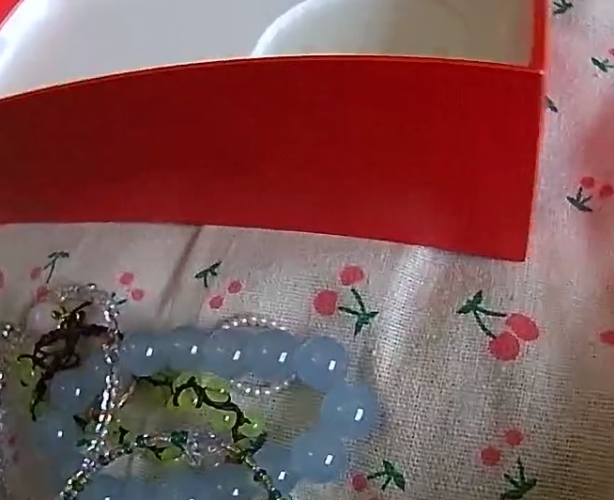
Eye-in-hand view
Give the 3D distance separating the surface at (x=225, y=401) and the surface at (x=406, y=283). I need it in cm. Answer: about 5 centimeters
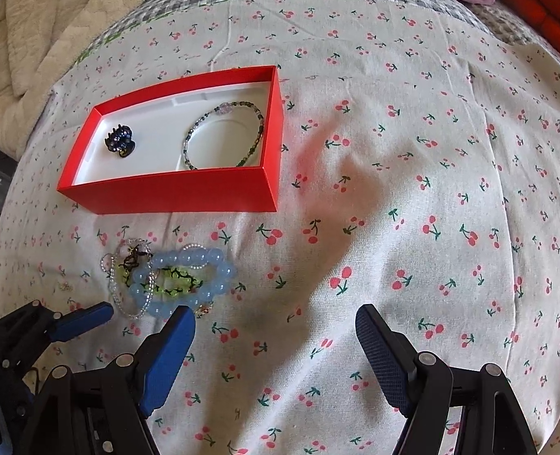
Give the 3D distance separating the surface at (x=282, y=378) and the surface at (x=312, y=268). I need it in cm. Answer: about 7 centimeters
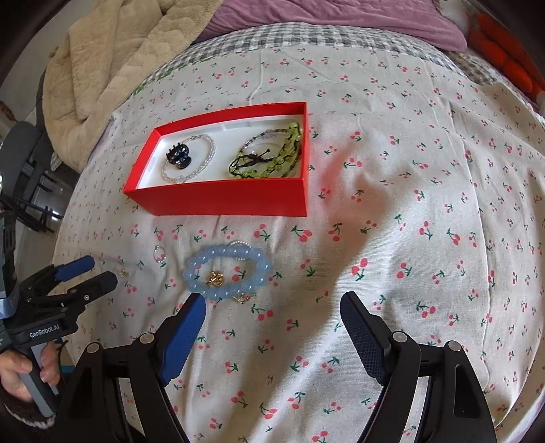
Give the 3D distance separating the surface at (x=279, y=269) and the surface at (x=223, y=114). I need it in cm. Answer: about 16 centimeters
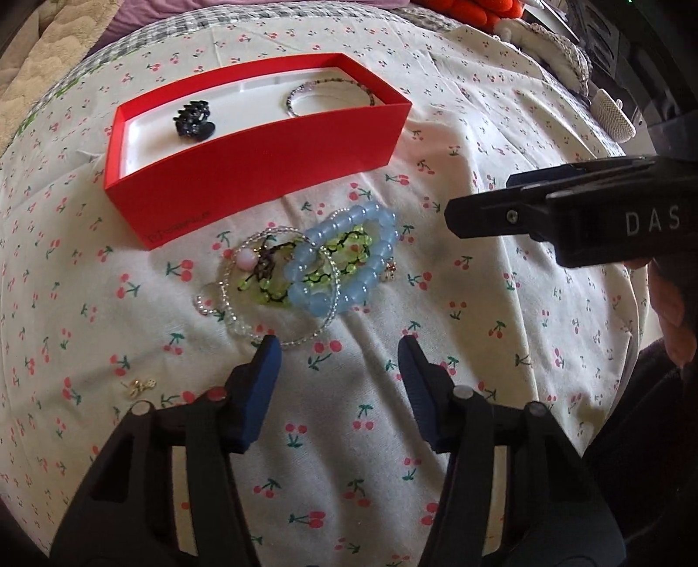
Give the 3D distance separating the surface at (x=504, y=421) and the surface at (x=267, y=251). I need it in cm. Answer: about 13 centimeters
